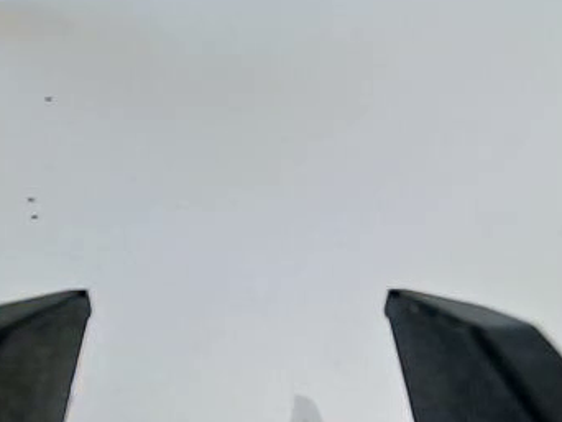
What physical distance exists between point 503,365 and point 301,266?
8.5 cm

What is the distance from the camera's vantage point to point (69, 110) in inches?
7.33

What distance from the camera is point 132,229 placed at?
15.1cm

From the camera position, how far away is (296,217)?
0.529 feet

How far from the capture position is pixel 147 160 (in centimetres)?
17.3

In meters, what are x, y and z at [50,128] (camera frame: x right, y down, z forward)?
(-0.083, -0.030, 0.178)

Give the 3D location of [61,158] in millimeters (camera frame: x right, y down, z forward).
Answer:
(-75, -18, 169)

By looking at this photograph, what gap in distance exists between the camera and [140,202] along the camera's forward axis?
159mm

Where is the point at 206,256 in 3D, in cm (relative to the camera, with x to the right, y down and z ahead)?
(-2.2, 1.4, 14.6)

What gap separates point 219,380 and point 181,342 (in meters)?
0.015

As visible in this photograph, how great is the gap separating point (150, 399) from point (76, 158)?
0.094 m

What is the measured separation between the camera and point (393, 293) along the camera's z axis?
10.5cm

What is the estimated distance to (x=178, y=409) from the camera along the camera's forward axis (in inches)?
4.38

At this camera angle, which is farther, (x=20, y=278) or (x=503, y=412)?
(x=20, y=278)

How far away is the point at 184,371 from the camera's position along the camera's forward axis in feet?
0.389

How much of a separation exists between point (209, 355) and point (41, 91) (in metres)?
0.131

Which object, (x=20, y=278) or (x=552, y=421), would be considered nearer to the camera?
(x=552, y=421)

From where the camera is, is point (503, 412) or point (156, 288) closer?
point (503, 412)

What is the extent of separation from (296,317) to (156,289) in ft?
0.130

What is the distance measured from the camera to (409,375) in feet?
0.306
